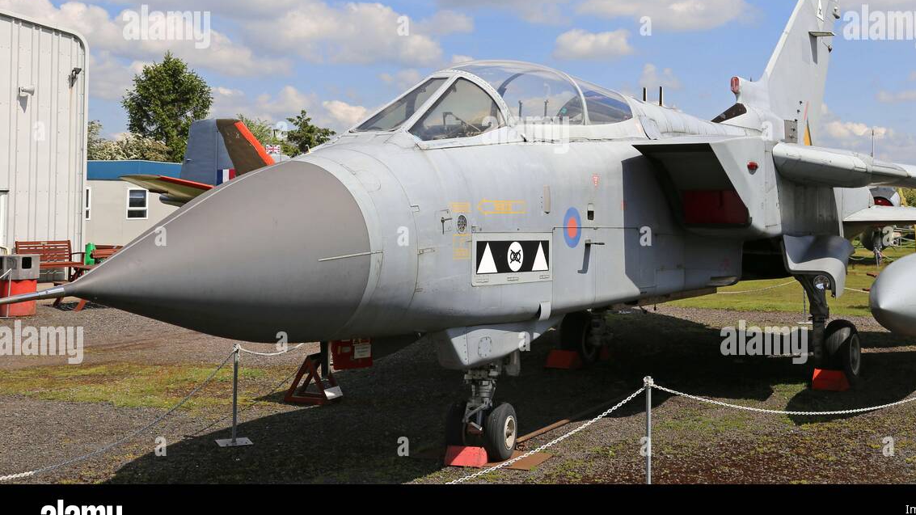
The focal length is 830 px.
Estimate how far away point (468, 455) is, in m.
6.254
